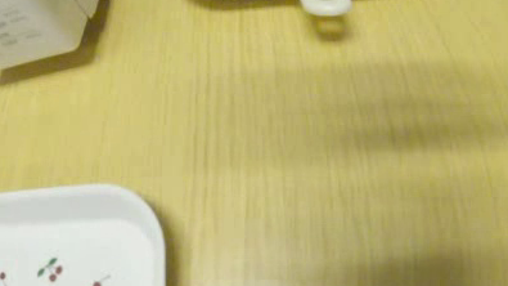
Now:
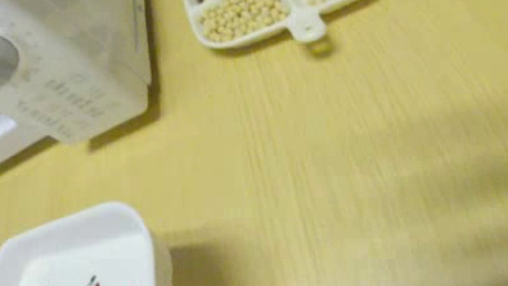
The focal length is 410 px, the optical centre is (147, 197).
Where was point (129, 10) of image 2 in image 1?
out of view
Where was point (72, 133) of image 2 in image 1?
out of view
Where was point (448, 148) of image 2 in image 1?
[458, 208]
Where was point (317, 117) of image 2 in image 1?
[298, 114]
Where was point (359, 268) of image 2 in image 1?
out of view
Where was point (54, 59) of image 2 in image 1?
out of view
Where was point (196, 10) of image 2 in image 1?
out of view
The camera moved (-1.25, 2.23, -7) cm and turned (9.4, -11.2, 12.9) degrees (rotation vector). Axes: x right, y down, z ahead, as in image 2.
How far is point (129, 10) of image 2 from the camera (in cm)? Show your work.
In image 1: out of view, so can't triangulate
Depth ≈ 32.0 cm
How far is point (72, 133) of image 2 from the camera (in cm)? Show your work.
In image 1: out of view, so can't triangulate
Depth ≈ 32.0 cm
